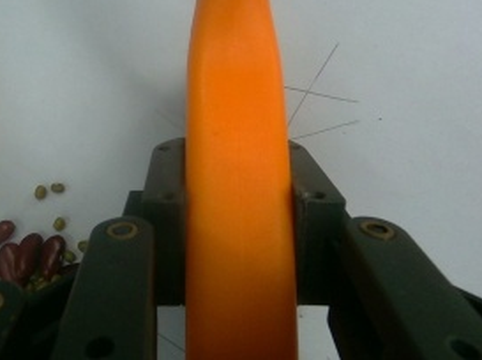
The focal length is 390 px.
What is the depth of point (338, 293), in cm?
7.4
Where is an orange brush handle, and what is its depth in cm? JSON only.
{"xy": [241, 297], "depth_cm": 7.4}
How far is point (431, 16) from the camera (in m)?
0.18
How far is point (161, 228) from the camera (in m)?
0.08
